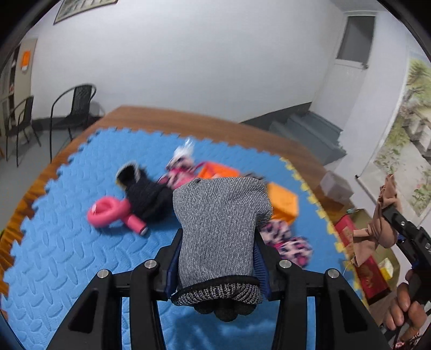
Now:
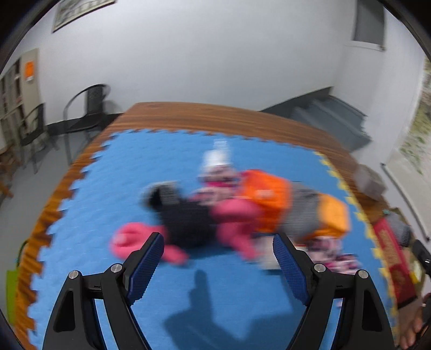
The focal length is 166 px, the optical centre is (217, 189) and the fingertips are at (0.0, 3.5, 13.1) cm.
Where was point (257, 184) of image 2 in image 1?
[209, 171]
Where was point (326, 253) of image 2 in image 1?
[272, 232]
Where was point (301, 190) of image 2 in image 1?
[248, 177]
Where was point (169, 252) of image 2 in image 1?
[131, 222]
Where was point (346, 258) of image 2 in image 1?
[295, 239]
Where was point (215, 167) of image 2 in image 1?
[176, 156]
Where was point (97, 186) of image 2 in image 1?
[80, 171]
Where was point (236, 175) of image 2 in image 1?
[193, 163]
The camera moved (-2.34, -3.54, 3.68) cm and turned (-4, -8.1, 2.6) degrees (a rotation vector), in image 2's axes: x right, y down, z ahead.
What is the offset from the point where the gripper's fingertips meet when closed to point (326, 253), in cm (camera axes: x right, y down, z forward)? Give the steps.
Match in image 1: (272, 232)
Lens distortion: too large to triangulate
Depth ~ 14.6 cm
Right of the camera ~ 12.0 cm
Down from the camera ~ 7.1 cm
Offset = (right, down, depth) - fingertips = (12.0, 7.1, 14.6) - (0.0, 3.5, 13.1) = (12.0, 3.6, 1.5) cm
If I closed now, would that point be between the fingertips? no
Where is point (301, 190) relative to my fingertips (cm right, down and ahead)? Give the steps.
Match in image 1: (248, 177)
Lens distortion: too large to triangulate
Depth ~ 15.7 cm
Right of the camera ~ 8.6 cm
Down from the camera ~ 0.1 cm
Offset = (right, down, depth) - fingertips = (8.6, 0.1, 15.7) - (0.0, 3.5, 13.1) = (8.6, -3.4, 2.6) cm
If I closed now, would that point be between the fingertips? no
